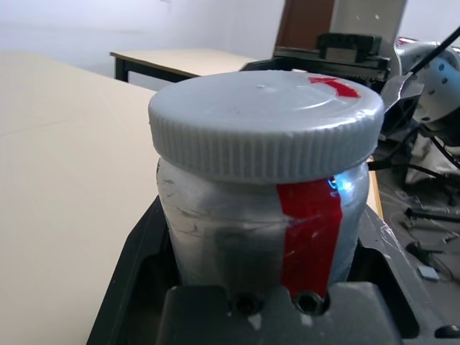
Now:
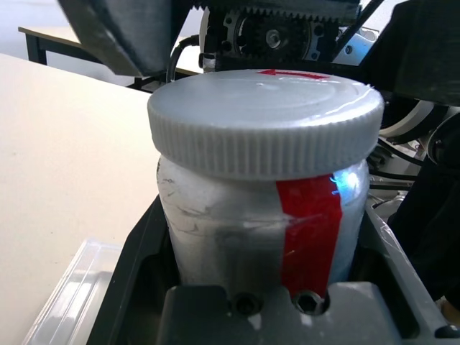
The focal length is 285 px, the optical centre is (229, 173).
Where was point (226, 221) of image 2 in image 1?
moved
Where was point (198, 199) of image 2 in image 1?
moved
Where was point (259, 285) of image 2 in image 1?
on the gripper
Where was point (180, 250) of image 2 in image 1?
on the gripper
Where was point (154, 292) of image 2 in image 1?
on the gripper
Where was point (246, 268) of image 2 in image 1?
on the gripper
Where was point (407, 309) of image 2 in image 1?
on the gripper
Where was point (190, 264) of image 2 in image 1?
on the gripper
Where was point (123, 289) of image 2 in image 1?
on the gripper
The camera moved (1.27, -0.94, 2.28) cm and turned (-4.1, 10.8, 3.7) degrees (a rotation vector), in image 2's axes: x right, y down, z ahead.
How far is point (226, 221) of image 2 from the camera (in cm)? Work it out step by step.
In image 1: it moved, so can't triangulate
Estimated depth ≈ 6.6 cm
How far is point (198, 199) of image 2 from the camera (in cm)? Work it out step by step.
In image 1: it moved, so can't triangulate
Estimated depth ≈ 6.7 cm
